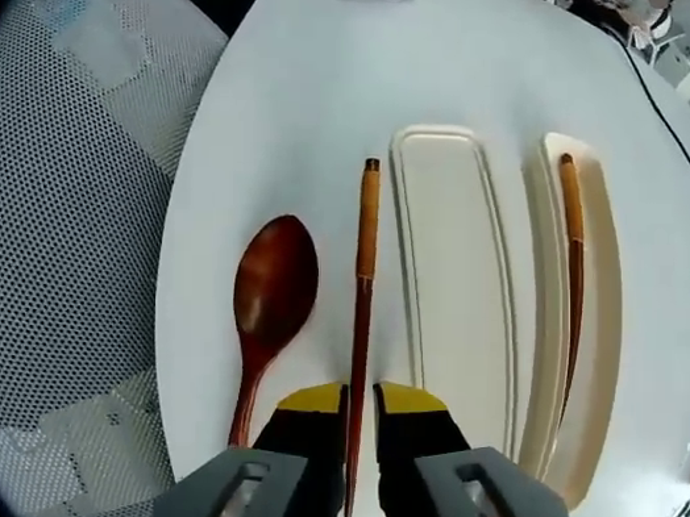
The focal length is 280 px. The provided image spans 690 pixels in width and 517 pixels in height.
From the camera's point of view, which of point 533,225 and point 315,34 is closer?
point 533,225

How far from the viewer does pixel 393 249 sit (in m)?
0.134

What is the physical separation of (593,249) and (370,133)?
0.157m

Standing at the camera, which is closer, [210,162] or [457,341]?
[457,341]

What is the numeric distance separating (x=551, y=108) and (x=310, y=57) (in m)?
0.192

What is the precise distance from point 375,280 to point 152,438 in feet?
0.603

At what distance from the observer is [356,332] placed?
0.125 meters

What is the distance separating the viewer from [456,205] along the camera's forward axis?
0.449ft

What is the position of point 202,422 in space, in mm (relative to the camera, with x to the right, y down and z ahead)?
(-80, 91, 120)

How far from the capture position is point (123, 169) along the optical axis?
5.21 inches

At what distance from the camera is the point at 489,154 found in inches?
5.63

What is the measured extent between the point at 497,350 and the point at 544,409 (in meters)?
0.048

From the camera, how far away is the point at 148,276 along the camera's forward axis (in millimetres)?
155

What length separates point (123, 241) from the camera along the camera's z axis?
0.448ft

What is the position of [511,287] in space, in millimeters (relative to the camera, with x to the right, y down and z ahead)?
(87, 15, 126)

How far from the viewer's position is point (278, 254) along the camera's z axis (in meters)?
0.123
